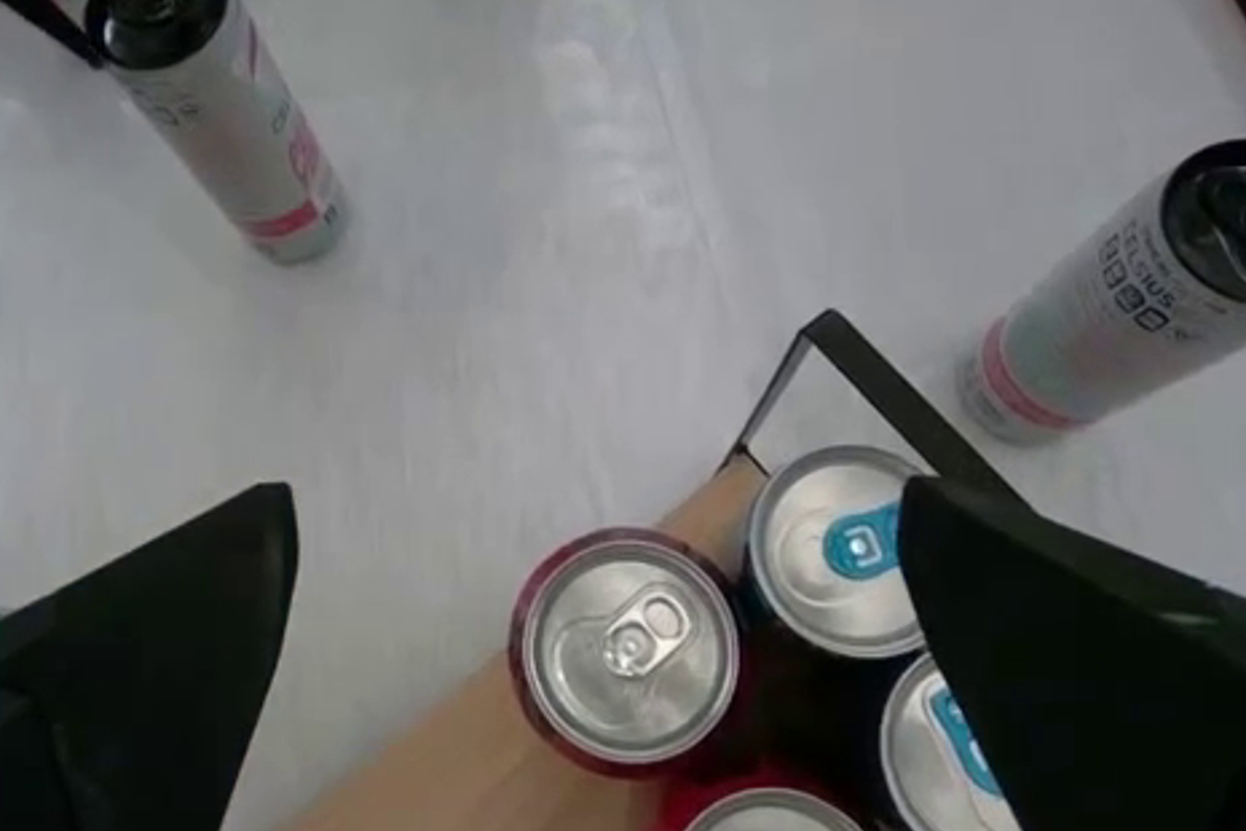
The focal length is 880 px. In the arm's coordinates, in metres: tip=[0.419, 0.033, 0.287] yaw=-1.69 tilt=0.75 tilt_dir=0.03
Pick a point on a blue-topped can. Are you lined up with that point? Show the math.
Blue-topped can: pixel (823, 577)
Where the gripper would land if it went straight down: (620, 637)
Gap right in the image ≈ 0.049 m
Gap up in the image ≈ 0.012 m
Image right, in the arm's axes = (cos(yaw), sin(yaw)) = (cos(-1.69), sin(-1.69)) = (-0.119, -0.993)
Image up, in the arm's axes = (-sin(yaw), cos(yaw)) = (0.993, -0.119)
Move = gap right · image right + gap up · image up = 0.049 · (-0.119, -0.993) + 0.012 · (0.993, -0.119) = (0.006, -0.050) m
New position = tip + move = (0.419, 0.033) + (0.006, -0.050) = (0.425, -0.017) m
Distance to move = √(0.006² + (-0.050)²) = 0.050 m
Lined up (within 0.02 m)? 0.050 ≥ 0.02, so no
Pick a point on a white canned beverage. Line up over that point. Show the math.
White canned beverage: pixel (1233, 245)
Where the gripper would land if it went straight down: (620, 637)
Gap right in the image ≈ 0.180 m
Gap up in the image ≈ 0.107 m
Image right, in the arm's axes = (cos(yaw), sin(yaw)) = (cos(-1.69), sin(-1.69)) = (-0.119, -0.993)
Image up, in the arm's axes = (-sin(yaw), cos(yaw)) = (0.993, -0.119)
Move = gap right · image right + gap up · image up = 0.180 · (-0.119, -0.993) + 0.107 · (0.993, -0.119) = (0.085, -0.191) m
New position = tip + move = (0.419, 0.033) + (0.085, -0.191) = (0.504, -0.158) m
Distance to move = √(0.085² + (-0.191)²) = 0.209 m
Already lined up (within 0.02 m)? 0.209 ≥ 0.02, so no
